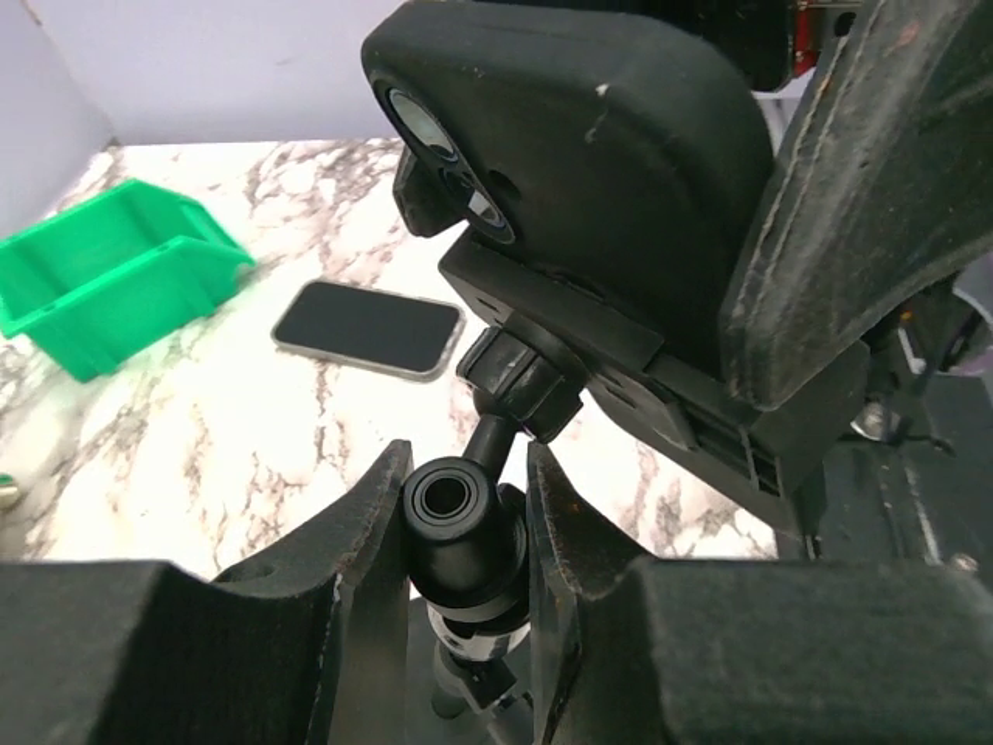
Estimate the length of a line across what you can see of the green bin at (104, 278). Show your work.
Real size ≈ 13.3 cm
Opposite edges: (74, 206), (153, 340)
Apparent size = √((153 − 74)² + (340 − 206)²) = 156 px
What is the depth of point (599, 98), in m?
0.06
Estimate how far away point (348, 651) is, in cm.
7.0
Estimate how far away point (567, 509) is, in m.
0.10
